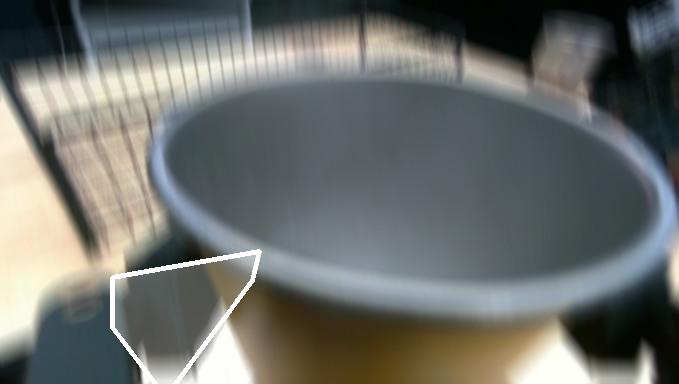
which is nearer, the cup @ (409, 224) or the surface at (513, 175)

the surface at (513, 175)

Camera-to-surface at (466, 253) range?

about 9.6 centimetres

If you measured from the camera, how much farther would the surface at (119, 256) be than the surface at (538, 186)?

about 12.8 centimetres

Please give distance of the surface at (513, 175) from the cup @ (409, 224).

about 3.8 centimetres

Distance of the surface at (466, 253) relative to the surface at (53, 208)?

about 25.7 centimetres

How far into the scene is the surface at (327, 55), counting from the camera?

about 51.3 centimetres

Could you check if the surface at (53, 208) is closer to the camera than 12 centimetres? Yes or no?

no

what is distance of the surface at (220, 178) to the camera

about 7.2 centimetres

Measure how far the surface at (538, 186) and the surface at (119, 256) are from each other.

about 21.6 centimetres

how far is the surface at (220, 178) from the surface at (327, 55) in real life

about 48.4 centimetres

